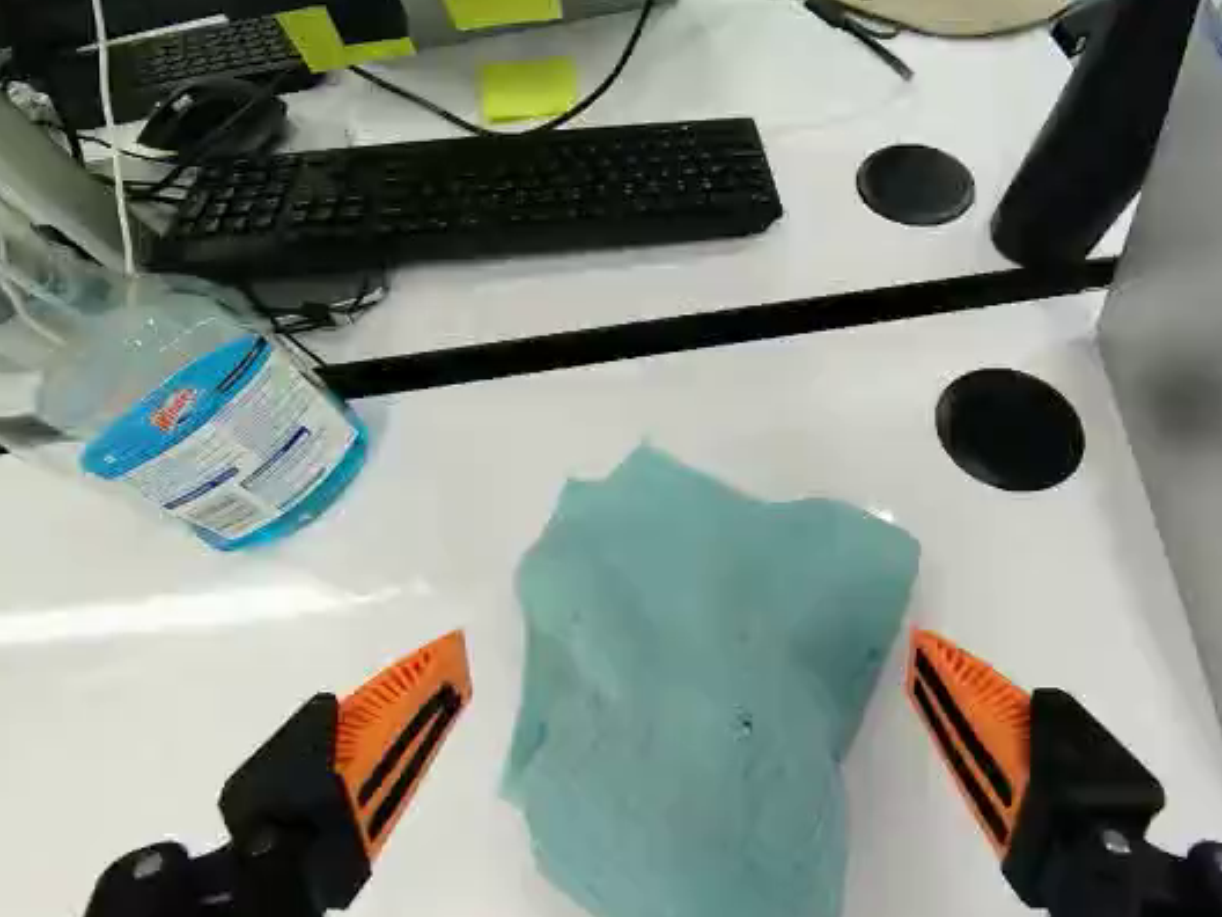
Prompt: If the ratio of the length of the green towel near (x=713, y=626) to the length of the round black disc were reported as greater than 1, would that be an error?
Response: no

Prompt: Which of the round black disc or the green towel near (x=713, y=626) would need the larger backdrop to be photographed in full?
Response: the green towel

